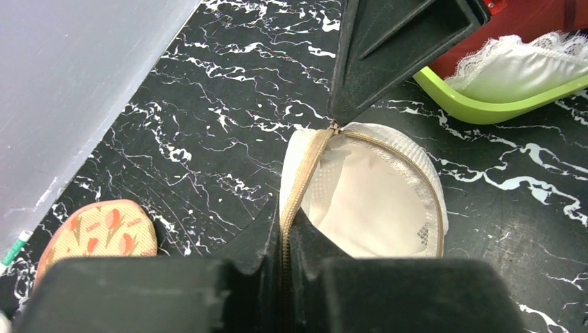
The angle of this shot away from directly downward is 26°.
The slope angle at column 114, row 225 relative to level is 9°.
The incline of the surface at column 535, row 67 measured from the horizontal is 46°.
